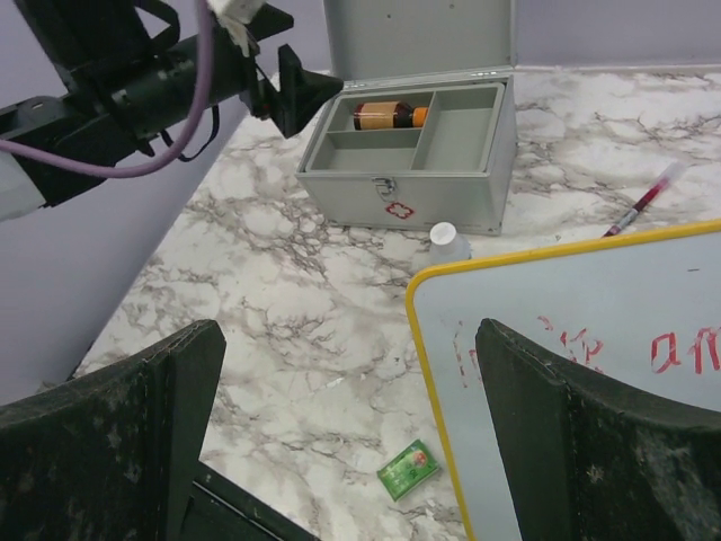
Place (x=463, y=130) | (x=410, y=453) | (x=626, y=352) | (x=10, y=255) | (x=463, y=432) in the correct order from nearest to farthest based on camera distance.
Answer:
(x=626, y=352)
(x=463, y=432)
(x=410, y=453)
(x=463, y=130)
(x=10, y=255)

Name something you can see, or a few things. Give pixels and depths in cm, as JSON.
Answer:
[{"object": "small red-white diamond emblem", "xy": [397, 209], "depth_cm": 57.7}, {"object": "latch", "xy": [386, 186], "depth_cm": 52.4}]

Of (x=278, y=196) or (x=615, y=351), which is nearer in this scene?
(x=615, y=351)

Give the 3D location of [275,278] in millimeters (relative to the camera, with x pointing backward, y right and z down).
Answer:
(-663, -133, 8)

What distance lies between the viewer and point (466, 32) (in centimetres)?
56.2

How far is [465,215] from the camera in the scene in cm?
54.6

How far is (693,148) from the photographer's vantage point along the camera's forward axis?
1.731 ft

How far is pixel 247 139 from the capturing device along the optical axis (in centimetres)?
86.1

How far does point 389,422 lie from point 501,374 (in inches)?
15.95

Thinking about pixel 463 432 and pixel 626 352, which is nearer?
pixel 626 352

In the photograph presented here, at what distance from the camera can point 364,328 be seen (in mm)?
569

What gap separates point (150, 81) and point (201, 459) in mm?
449

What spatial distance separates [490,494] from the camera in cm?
36.1

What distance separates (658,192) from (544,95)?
0.23 metres

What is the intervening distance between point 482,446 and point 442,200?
29.1 cm

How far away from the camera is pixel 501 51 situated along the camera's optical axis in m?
0.55

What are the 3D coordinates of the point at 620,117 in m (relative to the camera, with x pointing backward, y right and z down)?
(-0.585, 0.343, -0.209)

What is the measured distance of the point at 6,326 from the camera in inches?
26.18
